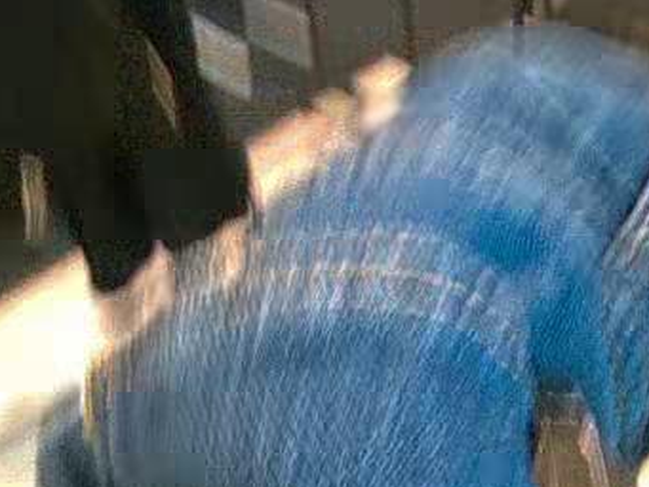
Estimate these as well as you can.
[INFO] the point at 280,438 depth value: 8 centimetres
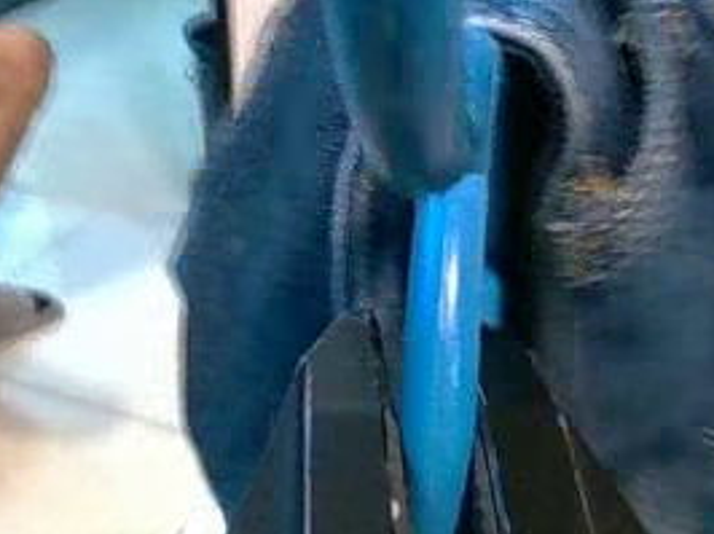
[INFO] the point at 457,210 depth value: 9 centimetres
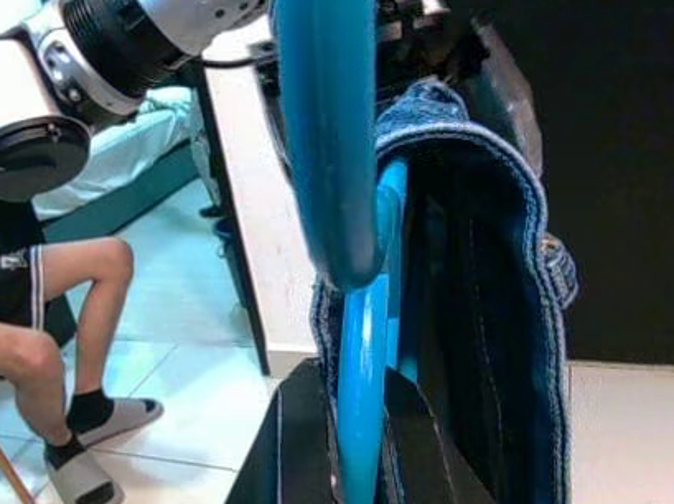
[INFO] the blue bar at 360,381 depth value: 8 centimetres
